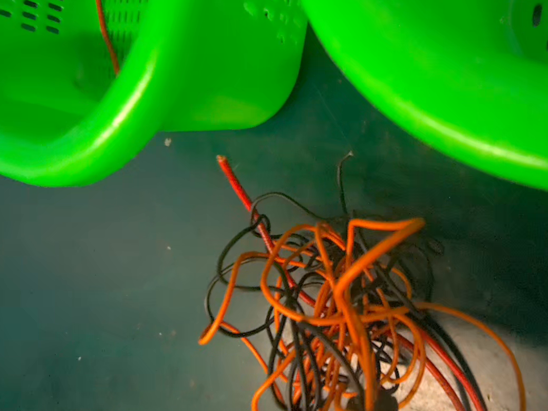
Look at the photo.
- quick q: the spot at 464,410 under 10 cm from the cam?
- no
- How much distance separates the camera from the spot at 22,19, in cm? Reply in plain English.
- The distance between the lens and the spot at 22,19 is 28.8 cm.
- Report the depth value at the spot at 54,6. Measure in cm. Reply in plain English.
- The spot at 54,6 sits 30.2 cm from the camera.
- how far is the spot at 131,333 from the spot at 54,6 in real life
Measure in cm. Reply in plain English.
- distance from the spot at 54,6 to the spot at 131,333 is roughly 22.3 cm
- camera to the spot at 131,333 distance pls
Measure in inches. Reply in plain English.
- The distance between the lens and the spot at 131,333 is 10.6 in.
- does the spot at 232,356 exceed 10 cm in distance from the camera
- yes
